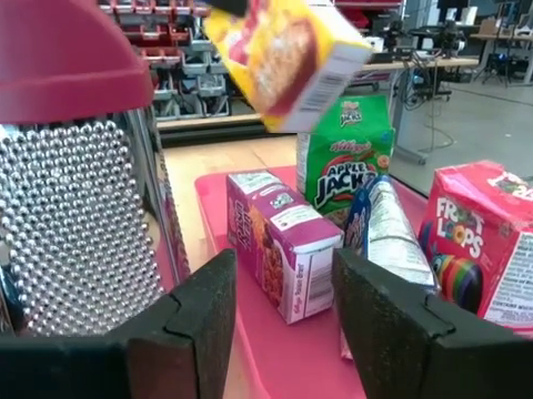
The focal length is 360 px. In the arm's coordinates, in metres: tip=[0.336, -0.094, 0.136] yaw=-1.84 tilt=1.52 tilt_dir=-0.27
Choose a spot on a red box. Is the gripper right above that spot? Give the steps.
Red box: at (498, 249)
Where the gripper would land: below the image
Offset right in the image ≈ 0.114 m
Offset up in the image ≈ 0.060 m
Image right, in the arm's axes = (cos(yaw), sin(yaw)) = (cos(-1.84), sin(-1.84)) = (-0.266, -0.964)
Image up, in the arm's axes = (-sin(yaw), cos(yaw)) = (0.964, -0.266)
Move = offset right × image right + offset up × image up = 0.114 × (-0.266, -0.964) + 0.060 × (0.964, -0.266) = (0.028, -0.126) m
Goal = tip + move = (0.336, -0.094) + (0.028, -0.126) = (0.364, -0.220) m
Length of the move = √(0.028² + (-0.126)²) = 0.129 m
Lined up (within 0.02 m)? 0.129 ≥ 0.02, so no
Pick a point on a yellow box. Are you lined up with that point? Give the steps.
Yellow box: at (288, 47)
Where the gripper would land: below the image
Offset right in the image ≈ 0.016 m
Offset up in the image ≈ 0.152 m
Image right, in the arm's axes = (cos(yaw), sin(yaw)) = (cos(-1.84), sin(-1.84)) = (-0.266, -0.964)
Image up, in the arm's axes = (-sin(yaw), cos(yaw)) = (0.964, -0.266)
Move = offset right × image right + offset up × image up = 0.016 × (-0.266, -0.964) + 0.152 × (0.964, -0.266) = (0.142, -0.056) m
Goal = tip + move = (0.336, -0.094) + (0.142, -0.056) = (0.478, -0.150) m
Length of the move = √(0.142² + (-0.056)²) = 0.153 m
Lined up (within 0.02 m)? 0.153 ≥ 0.02, so no
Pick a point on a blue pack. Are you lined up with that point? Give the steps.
Blue pack: at (386, 232)
Where the gripper would land: below the image
Offset right in the image ≈ 0.079 m
Offset up in the image ≈ 0.110 m
Image right, in the arm's axes = (cos(yaw), sin(yaw)) = (cos(-1.84), sin(-1.84)) = (-0.266, -0.964)
Image up, in the arm's axes = (-sin(yaw), cos(yaw)) = (0.964, -0.266)
Move = offset right × image right + offset up × image up = 0.079 × (-0.266, -0.964) + 0.110 × (0.964, -0.266) = (0.085, -0.105) m
Goal = tip + move = (0.336, -0.094) + (0.085, -0.105) = (0.421, -0.199) m
Length of the move = √(0.085² + (-0.105)²) = 0.135 m
Lined up (within 0.02 m)? 0.135 ≥ 0.02, so no
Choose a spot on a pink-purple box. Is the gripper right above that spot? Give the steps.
Pink-purple box: at (279, 241)
Where the gripper would land: below the image
Offset right in the image ≈ 0.010 m
Offset up in the image ≈ 0.121 m
Image right, in the arm's axes = (cos(yaw), sin(yaw)) = (cos(-1.84), sin(-1.84)) = (-0.266, -0.964)
Image up, in the arm's axes = (-sin(yaw), cos(yaw)) = (0.964, -0.266)
Move = offset right × image right + offset up × image up = 0.010 × (-0.266, -0.964) + 0.121 × (0.964, -0.266) = (0.114, -0.042) m
Goal = tip + move = (0.336, -0.094) + (0.114, -0.042) = (0.450, -0.136) m
Length of the move = √(0.114² + (-0.042)²) = 0.121 m
Lined up (within 0.02 m)? 0.121 ≥ 0.02, so no
